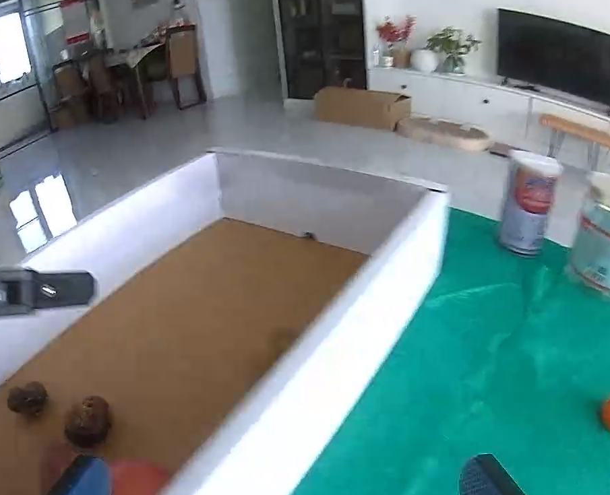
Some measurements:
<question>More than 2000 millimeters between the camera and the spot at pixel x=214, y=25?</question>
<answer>Yes.</answer>
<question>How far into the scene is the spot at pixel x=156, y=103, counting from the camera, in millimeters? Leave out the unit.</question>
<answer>4101</answer>
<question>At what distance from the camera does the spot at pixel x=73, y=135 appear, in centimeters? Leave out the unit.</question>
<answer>389.2</answer>
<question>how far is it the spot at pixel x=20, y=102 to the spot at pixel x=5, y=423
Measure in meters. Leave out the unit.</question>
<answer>5.277</answer>
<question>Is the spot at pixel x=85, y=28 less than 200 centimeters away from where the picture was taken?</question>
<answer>No.</answer>
